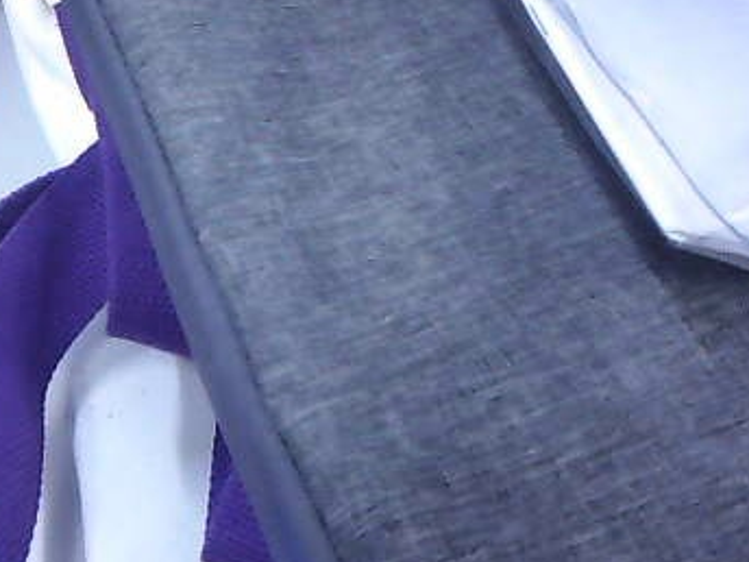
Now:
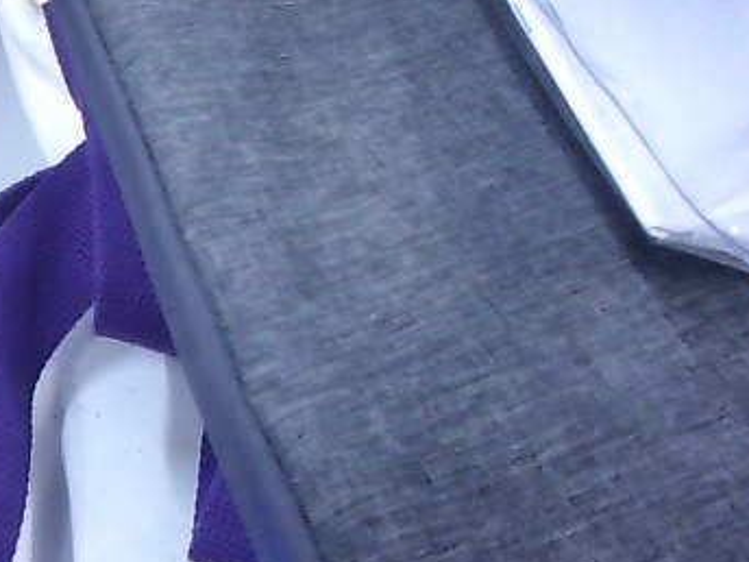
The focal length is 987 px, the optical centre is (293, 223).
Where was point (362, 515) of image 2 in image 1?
[380, 518]
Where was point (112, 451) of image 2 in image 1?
[123, 452]
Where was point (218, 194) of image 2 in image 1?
[233, 195]
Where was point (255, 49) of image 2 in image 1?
[269, 50]
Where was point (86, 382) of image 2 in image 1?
[98, 383]
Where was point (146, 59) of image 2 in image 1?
[160, 60]
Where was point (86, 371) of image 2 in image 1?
[98, 372]
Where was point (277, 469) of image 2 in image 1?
[294, 472]
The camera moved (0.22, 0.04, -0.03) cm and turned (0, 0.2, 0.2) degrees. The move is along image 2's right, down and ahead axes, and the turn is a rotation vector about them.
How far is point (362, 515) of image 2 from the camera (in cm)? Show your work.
In image 1: (380, 518)
Lens distortion: small
Without the rotation = (380, 518) rotated by (0, -0.2, -0.2) degrees = (378, 518)
Disparity in x = 378 - 362 = 16 px
Pixels from centre = 378 - 293 = 85 px
Depth = (focal length * move right - pixels from centre * move ahead) / disparity = (987 * 0.22 - 85 * (-0.03)) / 16 = (217.14 - (-2.55)) / 16 = 219.69 / 16 = 13.7 cm
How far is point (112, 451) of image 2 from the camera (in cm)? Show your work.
In image 1: (123, 452)
Lens distortion: small
Without the rotation = (123, 452) rotated by (0, -0.2, -0.2) degrees = (120, 453)
Disparity in x = 120 - 112 = 8 px, too small to triangulate
Depth by eye ≈ 25.1 cm
